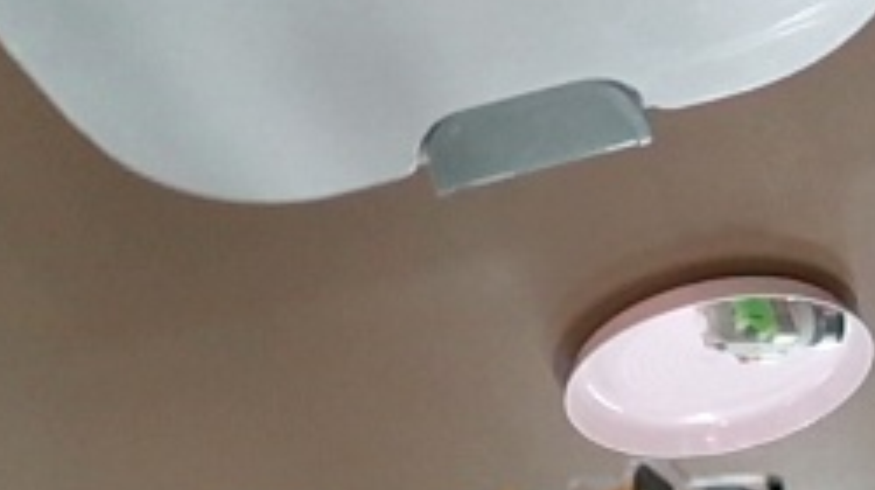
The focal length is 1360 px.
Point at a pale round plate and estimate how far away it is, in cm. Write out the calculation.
Pixel: (656, 393)
Opposite edges: (569, 407), (866, 326)
Size in pixels = √((866 - 569)² + (407 - 326)²) = 308 px
Physical size ≈ 18.0 cm
Depth = focal length × physical size / size in pixels = 1360 × 18.0 / 308 = 79.5 cm
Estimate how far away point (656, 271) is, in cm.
73.1
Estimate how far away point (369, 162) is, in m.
0.386
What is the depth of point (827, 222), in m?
0.720
